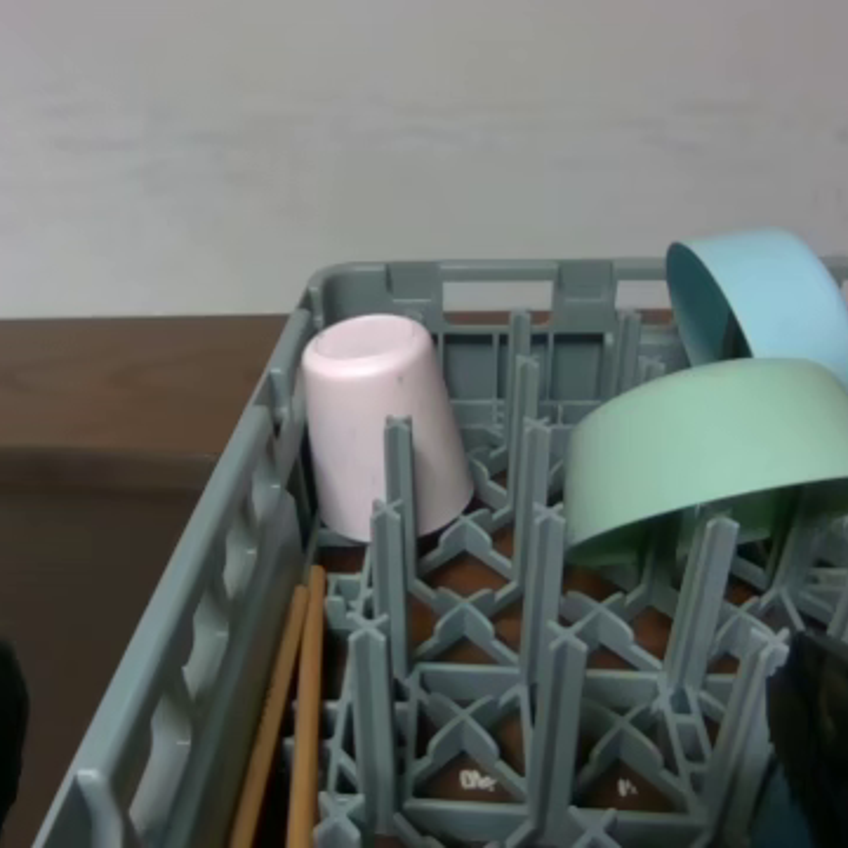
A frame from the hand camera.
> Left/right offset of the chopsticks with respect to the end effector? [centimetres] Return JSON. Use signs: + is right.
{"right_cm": -2.8}
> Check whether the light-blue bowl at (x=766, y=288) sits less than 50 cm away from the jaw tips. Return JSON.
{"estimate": true}
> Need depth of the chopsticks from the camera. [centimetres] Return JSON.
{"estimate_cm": 26.4}
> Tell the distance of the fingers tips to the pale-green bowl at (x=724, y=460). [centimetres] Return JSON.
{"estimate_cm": 17.5}
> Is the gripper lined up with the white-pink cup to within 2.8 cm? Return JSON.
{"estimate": false}
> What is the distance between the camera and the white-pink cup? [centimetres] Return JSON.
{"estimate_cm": 32.0}
